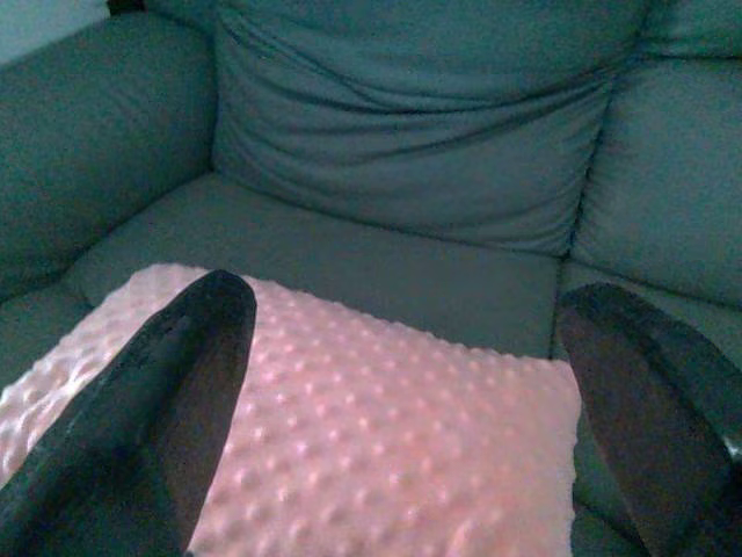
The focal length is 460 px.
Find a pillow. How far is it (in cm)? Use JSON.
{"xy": [383, 438], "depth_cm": 27.0}
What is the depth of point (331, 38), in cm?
51.5
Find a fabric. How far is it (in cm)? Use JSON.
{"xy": [426, 118], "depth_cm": 52.6}
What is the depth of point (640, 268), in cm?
51.9
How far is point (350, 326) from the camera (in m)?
0.36
